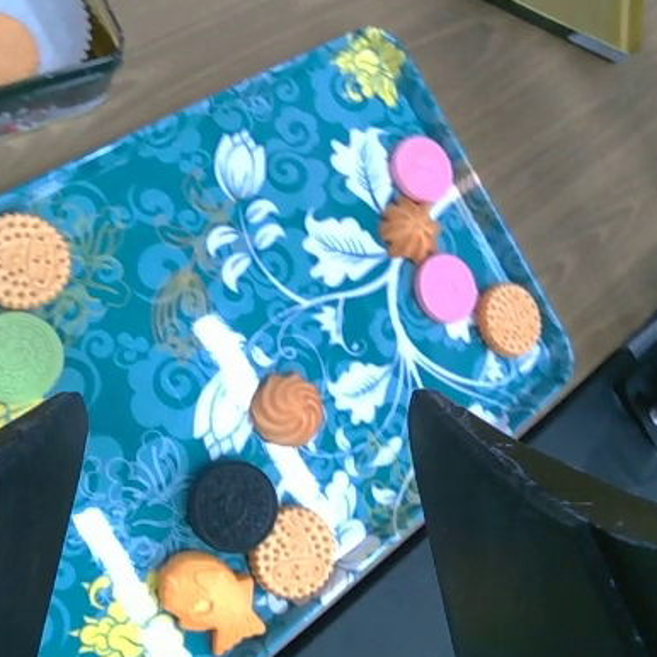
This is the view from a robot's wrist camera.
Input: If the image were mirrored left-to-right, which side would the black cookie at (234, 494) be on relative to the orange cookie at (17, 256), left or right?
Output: Left
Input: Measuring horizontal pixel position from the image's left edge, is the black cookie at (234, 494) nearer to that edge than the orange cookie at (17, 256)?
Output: No
